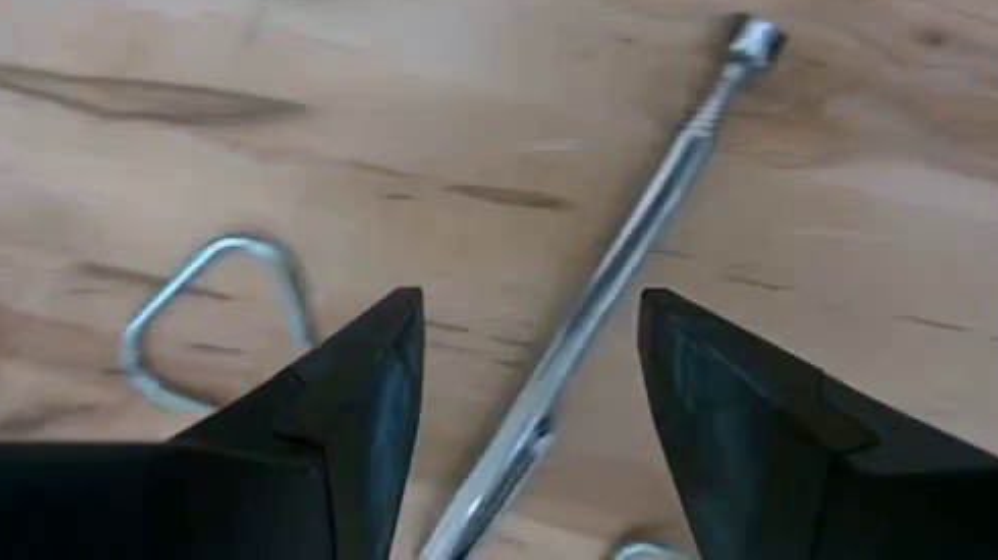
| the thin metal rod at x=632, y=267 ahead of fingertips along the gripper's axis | 2.4 cm. |
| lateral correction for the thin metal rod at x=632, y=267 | Right by 2.2 cm. |
